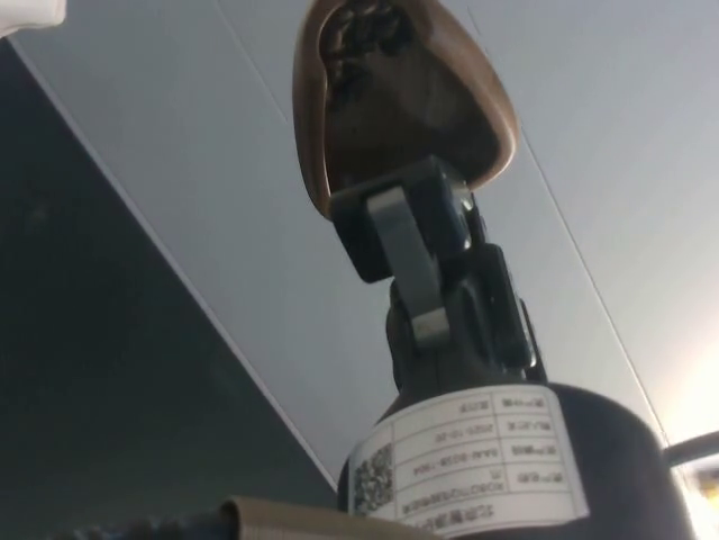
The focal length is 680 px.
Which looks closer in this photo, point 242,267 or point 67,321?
point 67,321

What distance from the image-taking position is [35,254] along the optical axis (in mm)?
1371

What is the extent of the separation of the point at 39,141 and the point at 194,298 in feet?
1.637

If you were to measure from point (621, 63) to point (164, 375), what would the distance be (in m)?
1.174

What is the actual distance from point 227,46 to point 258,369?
794mm

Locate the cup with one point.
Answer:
(399,95)

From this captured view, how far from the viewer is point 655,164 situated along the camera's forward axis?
56.15 inches

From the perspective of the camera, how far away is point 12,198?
1.349m

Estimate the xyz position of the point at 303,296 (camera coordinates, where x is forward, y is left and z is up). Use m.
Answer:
(1.656, 0.141, -0.035)

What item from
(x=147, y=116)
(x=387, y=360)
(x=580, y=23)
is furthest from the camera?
(x=387, y=360)

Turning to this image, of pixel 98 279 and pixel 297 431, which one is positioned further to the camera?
pixel 297 431

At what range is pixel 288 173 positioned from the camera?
1.513 m

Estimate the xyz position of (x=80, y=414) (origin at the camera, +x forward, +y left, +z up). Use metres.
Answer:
(1.411, 0.576, -0.271)

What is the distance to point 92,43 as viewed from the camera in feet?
4.611

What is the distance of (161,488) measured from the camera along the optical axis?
4.900 ft

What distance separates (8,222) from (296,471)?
3.068 feet

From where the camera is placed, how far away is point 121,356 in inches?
58.93

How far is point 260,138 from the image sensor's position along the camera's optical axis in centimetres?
148.1
